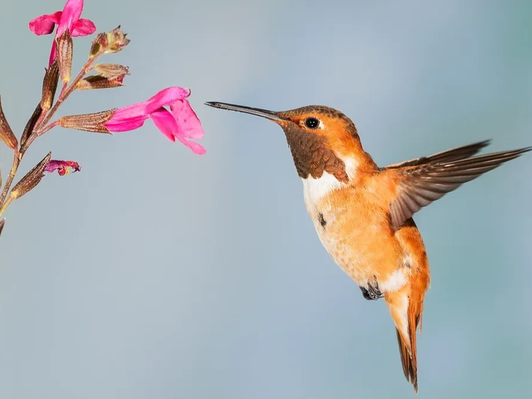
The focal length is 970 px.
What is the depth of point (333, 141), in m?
0.207
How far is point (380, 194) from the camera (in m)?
0.212
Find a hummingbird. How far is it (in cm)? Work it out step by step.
Pixel: (373, 207)
Endpoints: (310, 105), (415, 392)
Apparent size = √((415 - 310)² + (392 - 105)²) = 306 px
Real size ≈ 6.7 cm
Depth = focal length × real size / apparent size = 970 × 6.7 / 306 = 21.2 cm
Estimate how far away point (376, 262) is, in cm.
21.8
